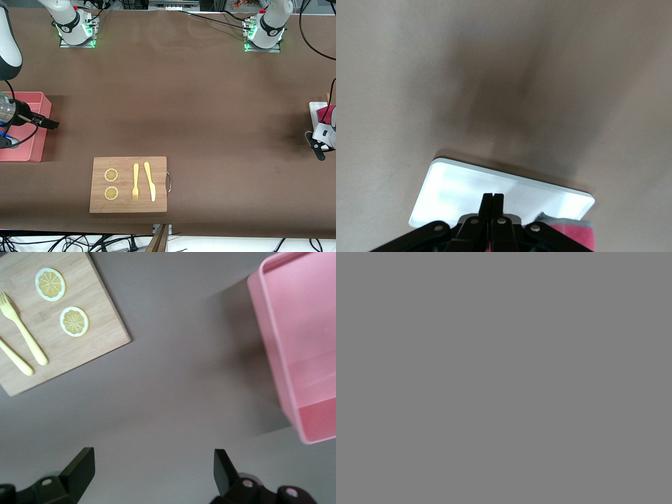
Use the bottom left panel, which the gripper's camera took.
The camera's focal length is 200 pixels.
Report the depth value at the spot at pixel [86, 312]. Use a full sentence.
Along the camera's viewing axis, the spot at pixel [86, 312] is 0.402 metres out.

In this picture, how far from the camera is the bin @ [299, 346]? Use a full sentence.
The image puts the bin @ [299, 346] at a depth of 0.405 metres.

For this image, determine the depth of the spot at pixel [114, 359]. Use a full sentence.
The range from the camera to the spot at pixel [114, 359] is 0.445 metres.

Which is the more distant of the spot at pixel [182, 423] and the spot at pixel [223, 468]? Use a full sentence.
Looking at the spot at pixel [182, 423] and the spot at pixel [223, 468], the one further back is the spot at pixel [182, 423].

